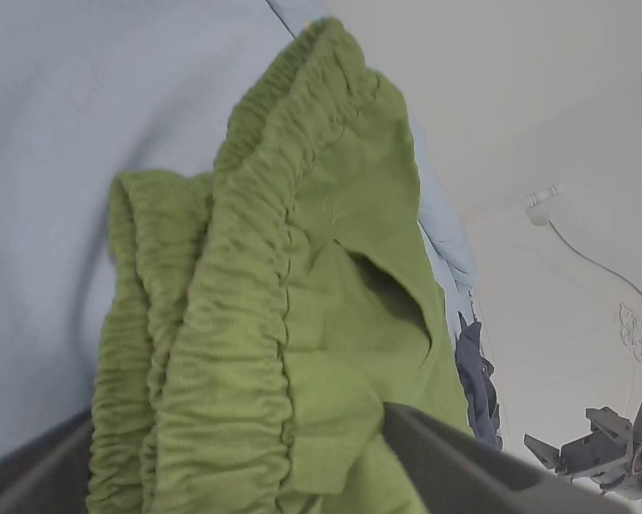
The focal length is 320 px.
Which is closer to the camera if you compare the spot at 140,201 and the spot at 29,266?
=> The spot at 29,266.
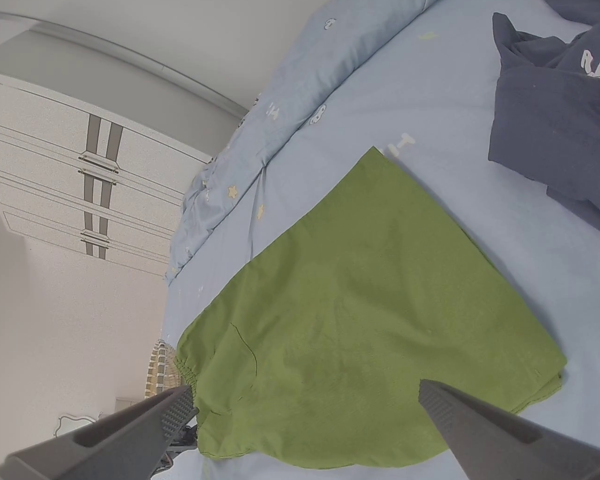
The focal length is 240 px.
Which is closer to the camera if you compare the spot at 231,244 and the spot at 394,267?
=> The spot at 394,267.
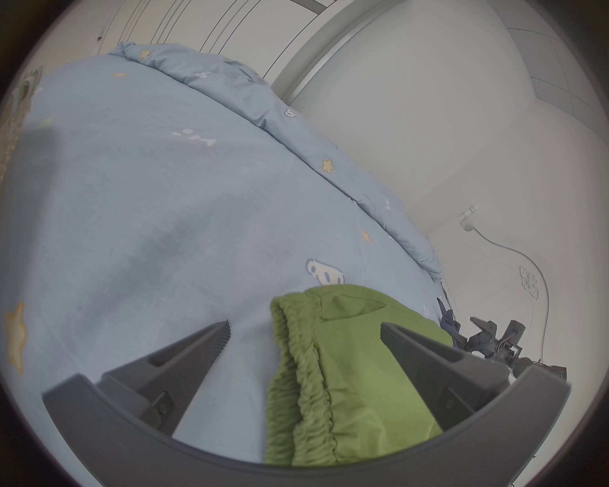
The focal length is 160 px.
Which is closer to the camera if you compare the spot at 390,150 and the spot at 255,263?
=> The spot at 255,263.
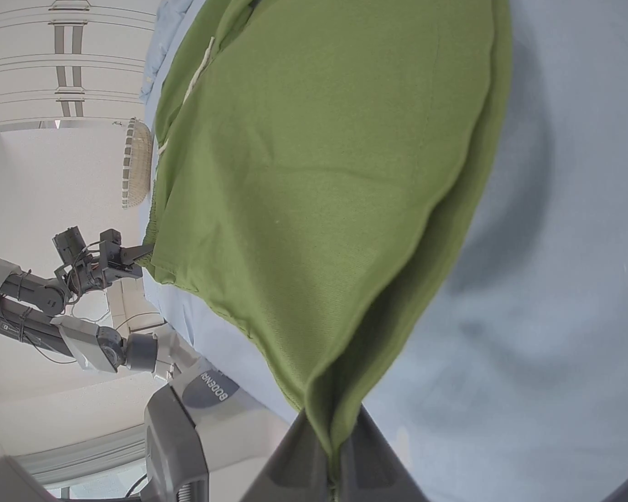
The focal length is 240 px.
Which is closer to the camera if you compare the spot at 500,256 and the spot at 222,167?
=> The spot at 500,256.
